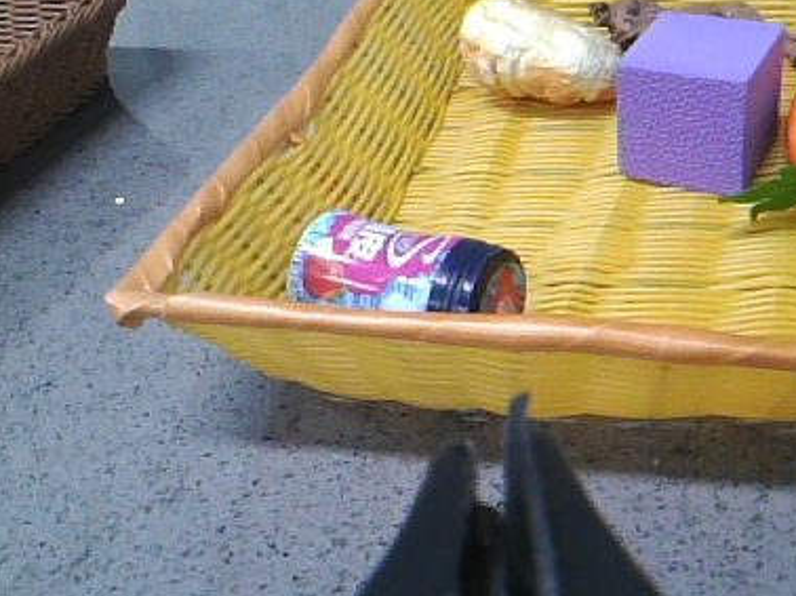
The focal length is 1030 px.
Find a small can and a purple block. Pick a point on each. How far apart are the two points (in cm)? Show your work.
Small can: at (352, 260), depth ≈ 37.2 cm
Purple block: at (700, 78), depth ≈ 44.4 cm
Gap in the image plane ≈ 15.9 cm
Depth gap = 44.4 − 37.2 = 7.2 cm
Straight-line distance = √(gap in the image plane² + depth gap²) = √(15.9² + 7.2²) = 17.5 cm
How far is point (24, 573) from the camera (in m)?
0.334
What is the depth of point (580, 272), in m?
0.433
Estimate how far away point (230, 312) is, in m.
0.330
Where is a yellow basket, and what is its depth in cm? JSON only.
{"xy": [670, 306], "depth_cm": 40.9}
